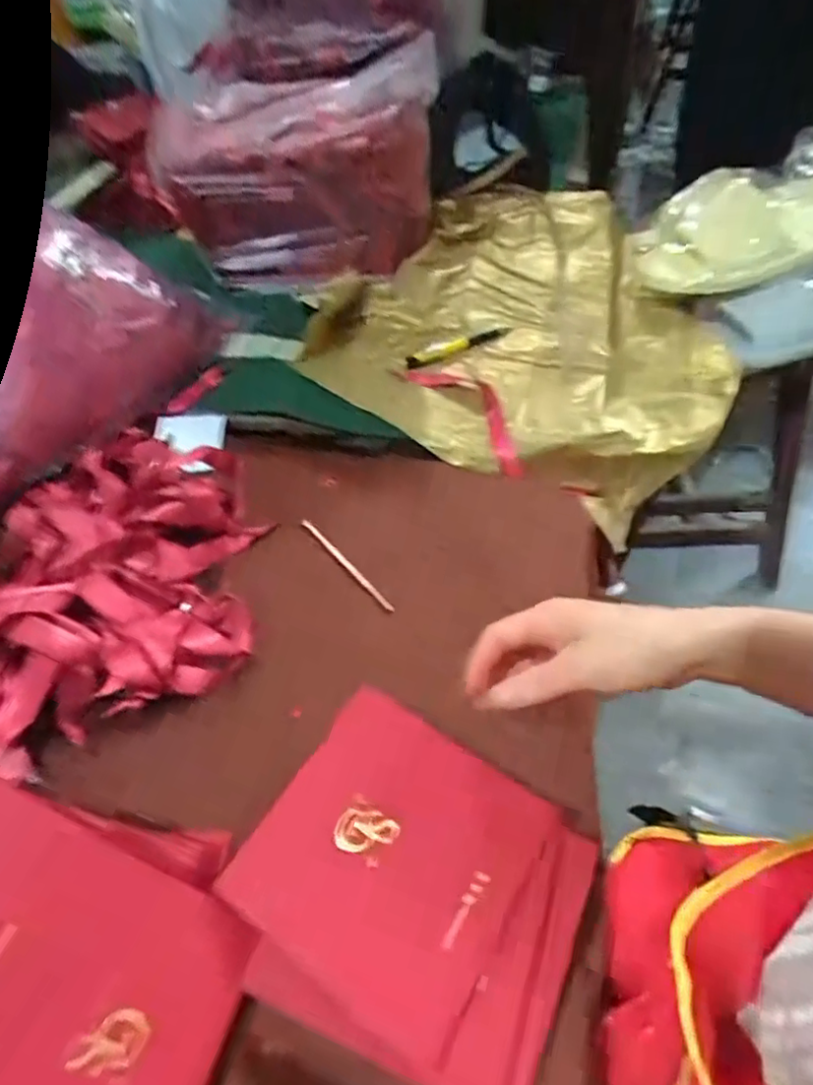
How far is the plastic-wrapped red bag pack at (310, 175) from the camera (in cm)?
69.2
